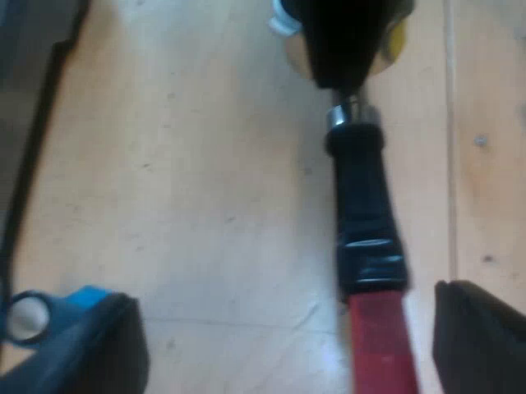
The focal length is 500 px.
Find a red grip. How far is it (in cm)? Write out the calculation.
Pixel: (382, 356)
Edges: (352, 345), (408, 342)
Size in the image = sqrt((408 - 352)^2 + (345 - 342)^2) = 56 px
True size: about 2.0 cm
Depth = focal length * true size / size in the image = 500 * 2.0 / 56 = 17.9 cm
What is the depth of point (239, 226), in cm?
29.1
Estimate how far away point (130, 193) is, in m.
0.306
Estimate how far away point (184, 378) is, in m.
0.263
